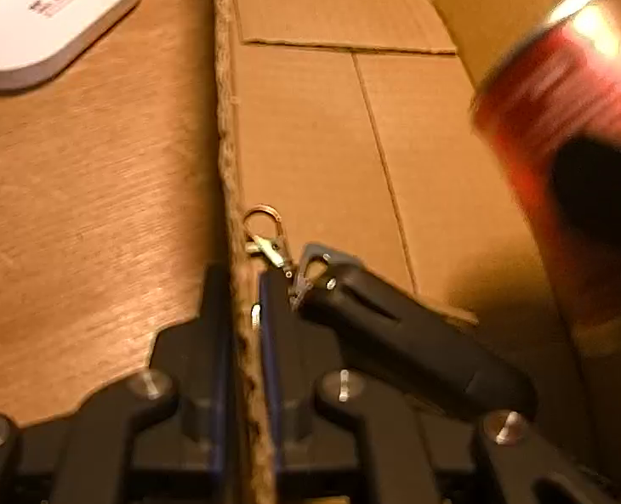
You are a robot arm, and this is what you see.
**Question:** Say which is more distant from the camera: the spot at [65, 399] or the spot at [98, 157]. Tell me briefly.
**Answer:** Looks like the spot at [98, 157].

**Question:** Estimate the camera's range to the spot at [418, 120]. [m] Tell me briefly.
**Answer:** The spot at [418, 120] sits about 0.205 m away.

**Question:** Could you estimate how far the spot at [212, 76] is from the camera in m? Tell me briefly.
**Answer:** It's roughly 0.194 m from the lens.

